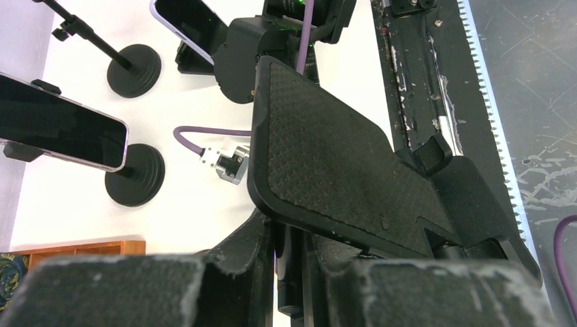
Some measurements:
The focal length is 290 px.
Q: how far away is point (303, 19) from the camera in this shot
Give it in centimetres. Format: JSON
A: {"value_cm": 26.8}
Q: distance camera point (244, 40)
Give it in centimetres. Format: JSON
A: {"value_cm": 24.0}
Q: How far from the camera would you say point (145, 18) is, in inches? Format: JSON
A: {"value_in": 24.1}
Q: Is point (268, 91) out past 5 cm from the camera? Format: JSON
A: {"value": true}
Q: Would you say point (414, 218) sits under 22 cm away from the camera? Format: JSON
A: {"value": true}
